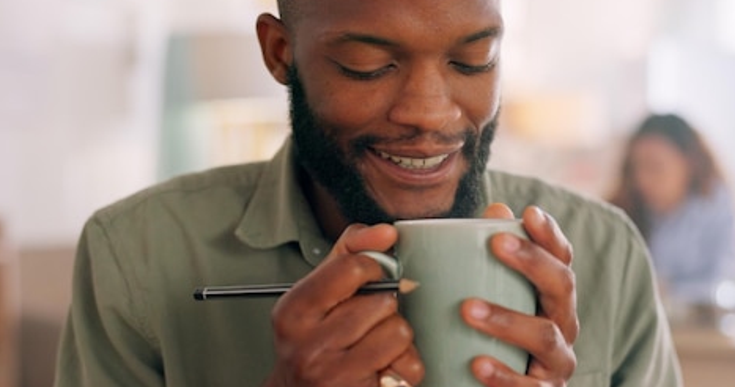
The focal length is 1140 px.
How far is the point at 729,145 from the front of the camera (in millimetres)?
6424

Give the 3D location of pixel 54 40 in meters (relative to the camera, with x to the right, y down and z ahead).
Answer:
(-1.16, -0.57, 4.30)

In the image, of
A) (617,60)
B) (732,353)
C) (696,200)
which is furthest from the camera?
(617,60)

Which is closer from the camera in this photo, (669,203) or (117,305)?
(117,305)

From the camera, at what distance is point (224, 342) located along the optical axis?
1064mm

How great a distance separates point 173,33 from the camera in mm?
4723

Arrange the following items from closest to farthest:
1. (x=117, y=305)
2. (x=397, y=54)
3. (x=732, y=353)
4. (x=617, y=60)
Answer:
(x=397, y=54)
(x=117, y=305)
(x=732, y=353)
(x=617, y=60)

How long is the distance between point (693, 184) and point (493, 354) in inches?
136

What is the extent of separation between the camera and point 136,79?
468 cm

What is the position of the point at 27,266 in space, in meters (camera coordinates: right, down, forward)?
(-1.19, 0.26, 4.08)

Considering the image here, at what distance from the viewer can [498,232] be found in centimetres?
73

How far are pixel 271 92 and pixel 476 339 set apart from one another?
388 cm

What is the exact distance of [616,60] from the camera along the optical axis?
6.61 meters

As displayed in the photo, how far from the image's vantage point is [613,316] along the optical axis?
108 cm

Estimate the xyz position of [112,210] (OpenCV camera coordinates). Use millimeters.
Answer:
(-242, 16, 1099)

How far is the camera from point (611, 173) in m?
6.29

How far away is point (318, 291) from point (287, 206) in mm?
337

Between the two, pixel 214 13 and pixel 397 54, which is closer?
pixel 397 54

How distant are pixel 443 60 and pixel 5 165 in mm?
3496

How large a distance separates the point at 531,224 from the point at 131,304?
459 millimetres

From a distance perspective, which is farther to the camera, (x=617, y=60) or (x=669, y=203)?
(x=617, y=60)

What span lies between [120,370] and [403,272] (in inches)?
16.1

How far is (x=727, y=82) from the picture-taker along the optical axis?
6.43 meters
